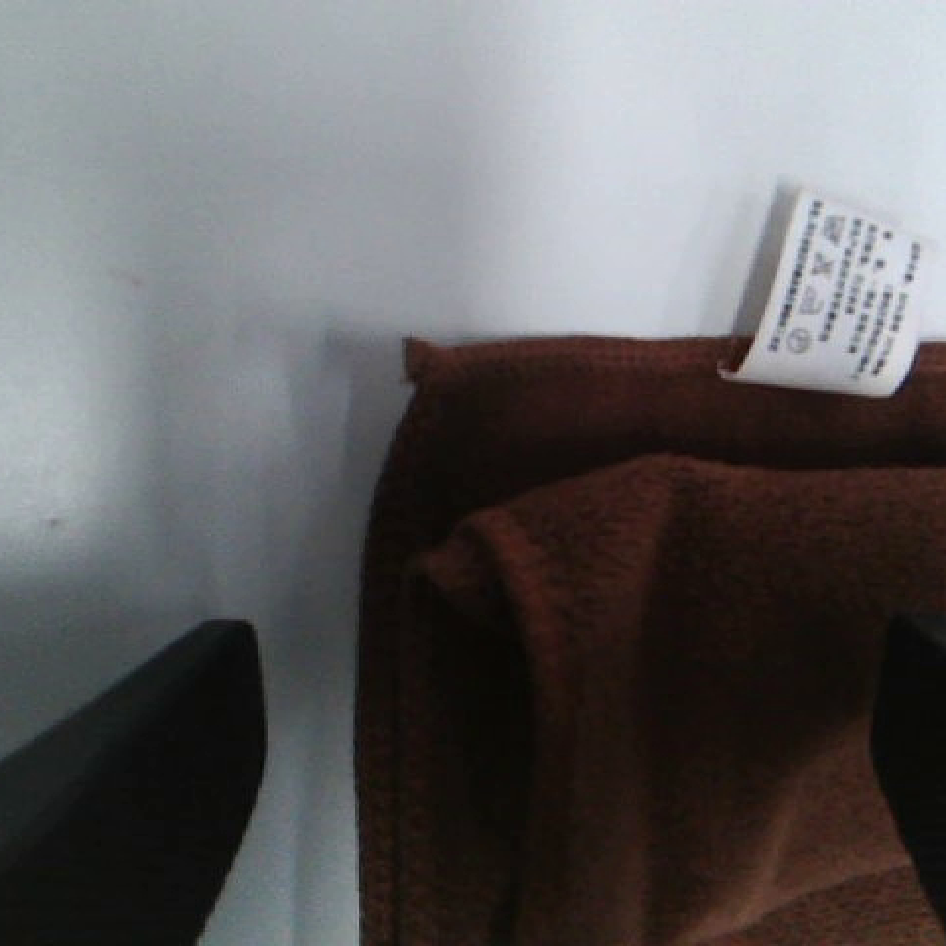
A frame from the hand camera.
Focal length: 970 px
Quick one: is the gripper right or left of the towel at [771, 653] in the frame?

left

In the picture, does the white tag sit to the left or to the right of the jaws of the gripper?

right

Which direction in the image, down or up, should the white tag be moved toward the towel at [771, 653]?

down

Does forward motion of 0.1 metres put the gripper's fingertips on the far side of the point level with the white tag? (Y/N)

Y

